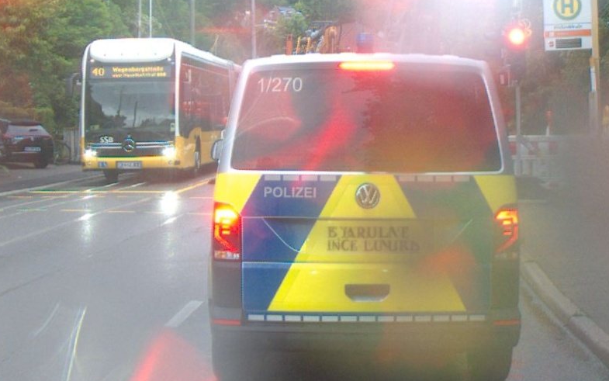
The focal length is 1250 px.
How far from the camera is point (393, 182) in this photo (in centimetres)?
697

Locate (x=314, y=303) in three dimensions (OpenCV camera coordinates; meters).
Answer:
(0.06, 0.59, 6.99)

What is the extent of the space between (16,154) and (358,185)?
30.6 metres

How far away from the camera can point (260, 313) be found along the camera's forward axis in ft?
23.0

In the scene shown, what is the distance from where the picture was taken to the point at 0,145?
34939 millimetres

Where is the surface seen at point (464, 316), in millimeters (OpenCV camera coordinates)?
(896, 671, 7026)

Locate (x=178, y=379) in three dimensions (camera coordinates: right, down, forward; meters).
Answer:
(-0.71, 1.01, 7.15)

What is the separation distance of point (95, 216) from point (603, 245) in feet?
28.3

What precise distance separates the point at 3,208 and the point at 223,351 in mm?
15918

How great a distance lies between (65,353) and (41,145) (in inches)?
1126

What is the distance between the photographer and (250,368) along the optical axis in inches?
277

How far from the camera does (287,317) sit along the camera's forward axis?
702 centimetres

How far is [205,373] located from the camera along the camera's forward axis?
290 inches

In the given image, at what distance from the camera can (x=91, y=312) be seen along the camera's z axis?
10.5m

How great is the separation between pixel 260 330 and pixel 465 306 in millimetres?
1149

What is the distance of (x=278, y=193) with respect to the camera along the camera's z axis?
23.1 feet

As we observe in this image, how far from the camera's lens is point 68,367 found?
8114mm
